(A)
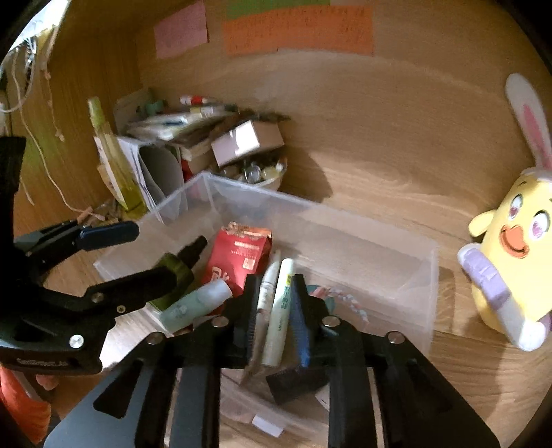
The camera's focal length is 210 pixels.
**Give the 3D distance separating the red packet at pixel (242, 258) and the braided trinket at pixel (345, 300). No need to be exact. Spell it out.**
Eleven centimetres

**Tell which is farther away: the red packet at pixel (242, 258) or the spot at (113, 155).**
The spot at (113, 155)

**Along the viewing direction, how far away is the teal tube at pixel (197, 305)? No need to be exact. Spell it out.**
Seventeen centimetres

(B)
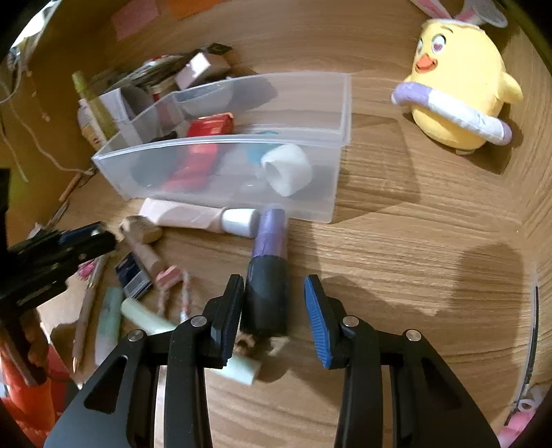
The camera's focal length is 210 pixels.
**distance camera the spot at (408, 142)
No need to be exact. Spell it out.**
Twenty centimetres

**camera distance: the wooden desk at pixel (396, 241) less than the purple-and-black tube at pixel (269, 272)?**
No

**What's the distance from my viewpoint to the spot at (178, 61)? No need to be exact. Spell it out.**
Twenty-four centimetres

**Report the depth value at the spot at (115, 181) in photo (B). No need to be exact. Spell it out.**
Twenty centimetres

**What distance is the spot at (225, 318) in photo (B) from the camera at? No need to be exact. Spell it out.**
Eight centimetres

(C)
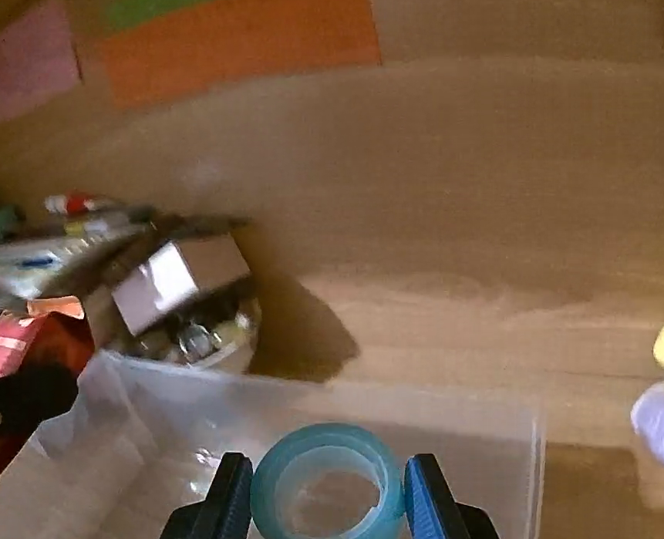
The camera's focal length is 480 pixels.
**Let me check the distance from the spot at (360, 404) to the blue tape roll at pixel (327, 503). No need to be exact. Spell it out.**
Eight centimetres

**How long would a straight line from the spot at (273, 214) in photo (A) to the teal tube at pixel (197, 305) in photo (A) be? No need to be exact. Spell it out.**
Twelve centimetres

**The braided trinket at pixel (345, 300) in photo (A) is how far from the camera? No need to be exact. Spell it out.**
Seventeen centimetres

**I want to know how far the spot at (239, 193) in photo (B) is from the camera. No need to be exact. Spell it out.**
Sixteen centimetres

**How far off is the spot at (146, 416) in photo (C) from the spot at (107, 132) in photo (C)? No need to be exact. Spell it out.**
Twenty-three centimetres

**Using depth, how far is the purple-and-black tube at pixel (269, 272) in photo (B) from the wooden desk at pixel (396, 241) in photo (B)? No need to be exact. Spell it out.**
Ten centimetres

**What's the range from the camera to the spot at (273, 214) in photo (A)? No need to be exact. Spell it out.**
Twenty-two centimetres

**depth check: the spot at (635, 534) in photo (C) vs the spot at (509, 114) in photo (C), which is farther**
The spot at (509, 114) in photo (C)

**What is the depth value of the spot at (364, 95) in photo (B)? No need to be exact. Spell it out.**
Twenty-eight centimetres

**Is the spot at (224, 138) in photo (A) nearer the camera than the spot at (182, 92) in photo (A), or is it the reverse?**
The spot at (224, 138) in photo (A)

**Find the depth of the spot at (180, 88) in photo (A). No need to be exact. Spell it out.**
Thirty-one centimetres

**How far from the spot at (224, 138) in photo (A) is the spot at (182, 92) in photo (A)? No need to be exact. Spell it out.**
Eighteen centimetres

